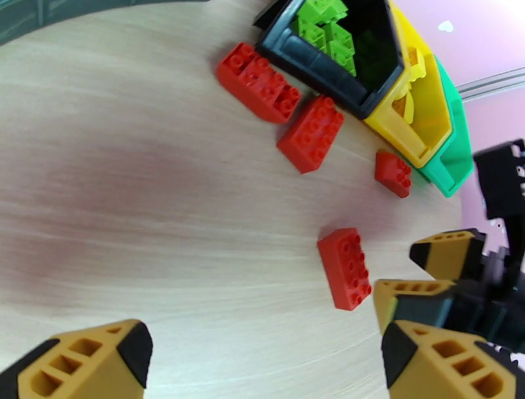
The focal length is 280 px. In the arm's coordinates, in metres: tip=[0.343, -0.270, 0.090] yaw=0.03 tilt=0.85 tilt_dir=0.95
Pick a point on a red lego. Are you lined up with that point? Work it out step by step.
Red lego: pixel (245, 73)
Going straight down, the gripper lands at: (191, 302)
Offset right in the image: about 0.022 m
Offset up in the image: about 0.150 m
Image right, in the arm's axes = (cos(yaw), sin(yaw)) = (cos(0.03), sin(0.03)) = (1.000, 0.030)
Image up, in the arm's axes = (-sin(yaw), cos(yaw)) = (-0.030, 1.000)
Move = offset right * image right + offset up * image up = 0.022 * (1.000, 0.030) + 0.150 * (-0.030, 1.000) = (0.017, 0.151) m
Target = tip + move = (0.343, -0.270) + (0.017, 0.151) = (0.360, -0.119) m
Length of the move = sqrt(0.017^2 + 0.151^2) = 0.152 m
Lined up (within 0.02 m)? 0.152 >= 0.02, so no
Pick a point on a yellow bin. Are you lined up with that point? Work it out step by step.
Yellow bin: pixel (418, 140)
Going straight down, the gripper lands at: (191, 302)
Offset right in the image: about 0.227 m
Offset up in the image: about 0.147 m
Image right, in the arm's axes = (cos(yaw), sin(yaw)) = (cos(0.03), sin(0.03)) = (1.000, 0.030)
Image up, in the arm's axes = (-sin(yaw), cos(yaw)) = (-0.030, 1.000)
Move = offset right * image right + offset up * image up = 0.227 * (1.000, 0.030) + 0.147 * (-0.030, 1.000) = (0.223, 0.154) m
Target = tip + move = (0.343, -0.270) + (0.223, 0.154) = (0.566, -0.116) m
Length of the move = sqrt(0.223^2 + 0.154^2) = 0.271 m
Lined up (within 0.02 m)? 0.271 >= 0.02, so no
